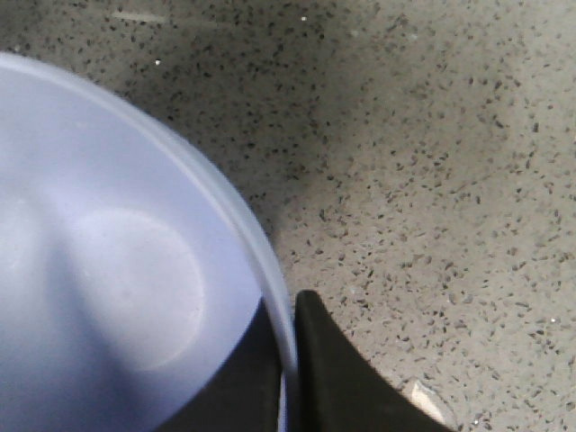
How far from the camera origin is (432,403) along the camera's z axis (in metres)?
0.17

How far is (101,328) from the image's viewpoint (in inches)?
5.88

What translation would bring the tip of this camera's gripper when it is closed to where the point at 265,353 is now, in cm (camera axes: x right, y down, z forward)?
(-0.6, -0.4, -3.3)

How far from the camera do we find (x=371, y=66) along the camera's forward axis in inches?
6.59

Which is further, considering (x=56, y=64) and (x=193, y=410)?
(x=56, y=64)

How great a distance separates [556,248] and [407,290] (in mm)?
56

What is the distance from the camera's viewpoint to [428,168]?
0.17m

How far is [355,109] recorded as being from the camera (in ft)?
0.55

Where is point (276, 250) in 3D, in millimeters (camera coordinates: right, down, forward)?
(-6, 17, 172)

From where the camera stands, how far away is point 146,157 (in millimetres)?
124

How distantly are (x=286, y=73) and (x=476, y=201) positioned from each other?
3.40 inches

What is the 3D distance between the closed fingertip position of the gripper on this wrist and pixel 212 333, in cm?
3.8

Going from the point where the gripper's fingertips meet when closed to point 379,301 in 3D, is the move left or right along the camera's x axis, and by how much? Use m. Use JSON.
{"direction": "right", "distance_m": 0.033}

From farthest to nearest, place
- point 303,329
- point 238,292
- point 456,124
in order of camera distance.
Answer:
point 456,124 → point 238,292 → point 303,329

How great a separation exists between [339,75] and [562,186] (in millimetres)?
91

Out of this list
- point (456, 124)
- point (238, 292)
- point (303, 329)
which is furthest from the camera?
point (456, 124)

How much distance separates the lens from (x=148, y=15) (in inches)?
6.85

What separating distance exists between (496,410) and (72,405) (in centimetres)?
15.0

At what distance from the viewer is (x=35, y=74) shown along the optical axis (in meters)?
0.10

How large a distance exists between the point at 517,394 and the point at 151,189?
0.494 ft

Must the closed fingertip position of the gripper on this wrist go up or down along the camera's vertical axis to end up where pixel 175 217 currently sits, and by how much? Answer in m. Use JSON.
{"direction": "up", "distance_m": 0.028}

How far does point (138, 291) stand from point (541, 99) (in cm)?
15.8

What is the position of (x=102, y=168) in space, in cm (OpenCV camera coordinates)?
(-5.6, -1.1, 13.2)

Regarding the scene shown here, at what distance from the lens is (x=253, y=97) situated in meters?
0.17

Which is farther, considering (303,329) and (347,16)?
(347,16)

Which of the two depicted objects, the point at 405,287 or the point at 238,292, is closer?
the point at 238,292

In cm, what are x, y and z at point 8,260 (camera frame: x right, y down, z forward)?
(-9.2, 1.8, 14.5)
